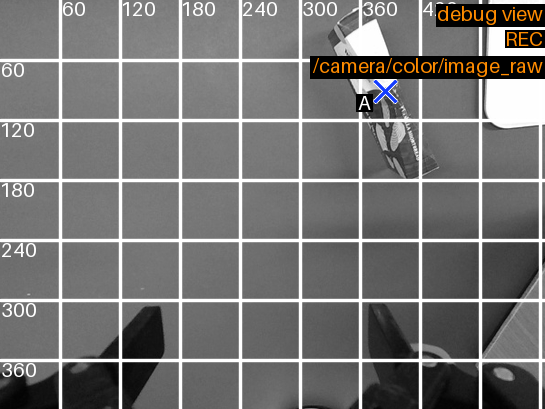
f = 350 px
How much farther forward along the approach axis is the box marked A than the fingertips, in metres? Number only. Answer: 0.27
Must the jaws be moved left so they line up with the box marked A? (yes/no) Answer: No.
